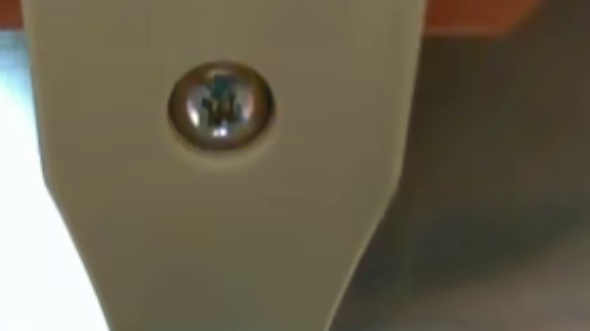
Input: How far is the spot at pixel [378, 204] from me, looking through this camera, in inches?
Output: About 2.6 in
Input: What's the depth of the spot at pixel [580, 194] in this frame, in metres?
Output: About 0.095 m
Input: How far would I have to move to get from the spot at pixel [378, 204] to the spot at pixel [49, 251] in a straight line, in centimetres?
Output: About 4.8 cm
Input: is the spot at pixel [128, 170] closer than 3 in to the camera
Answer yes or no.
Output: Yes
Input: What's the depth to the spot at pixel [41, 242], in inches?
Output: About 3.6 in
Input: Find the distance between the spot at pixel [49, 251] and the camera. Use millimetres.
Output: About 91 mm
